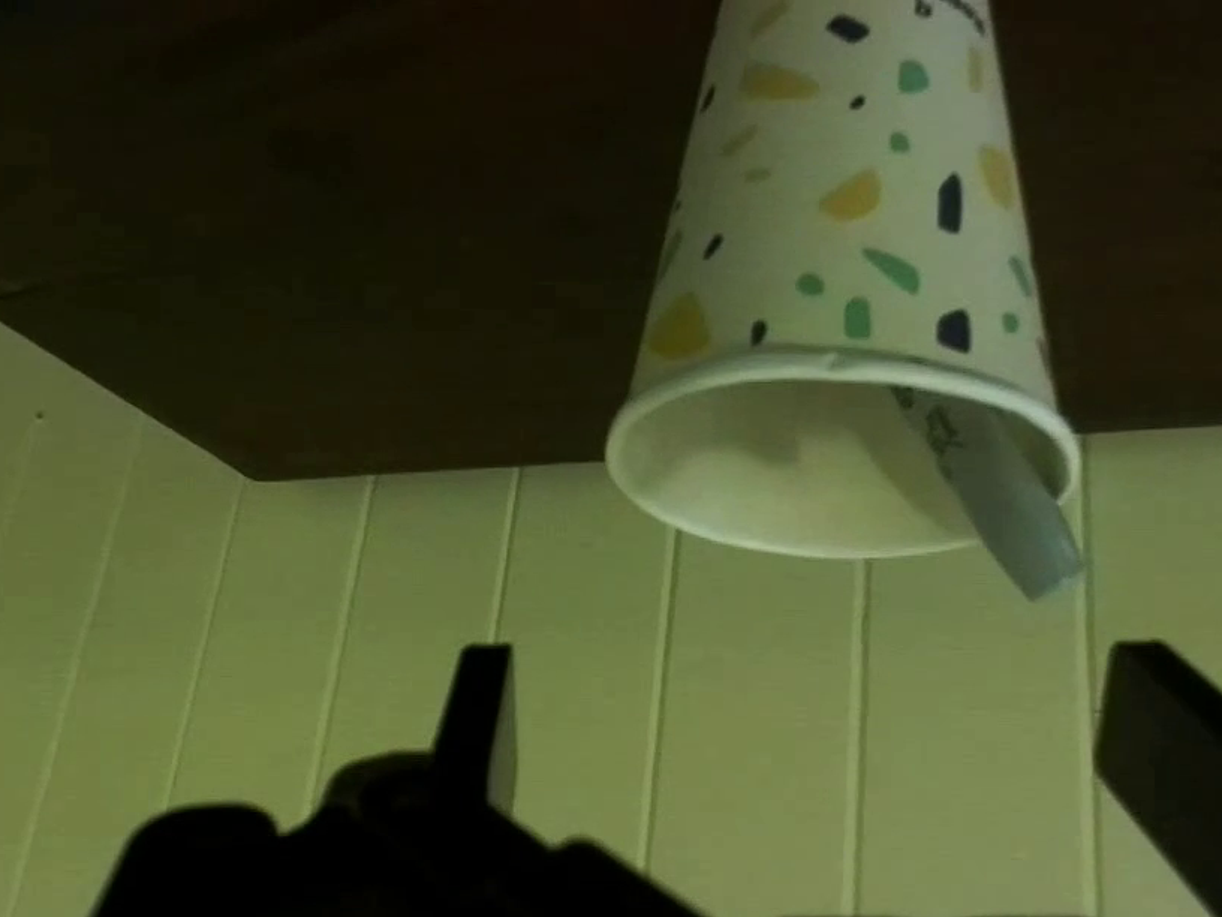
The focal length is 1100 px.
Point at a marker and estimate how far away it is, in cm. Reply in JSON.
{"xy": [1011, 510], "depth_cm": 21.0}
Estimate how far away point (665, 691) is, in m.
0.469
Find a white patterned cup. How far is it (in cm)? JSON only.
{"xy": [843, 222], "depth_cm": 19.1}
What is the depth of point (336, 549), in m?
0.558
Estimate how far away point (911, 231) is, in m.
0.191
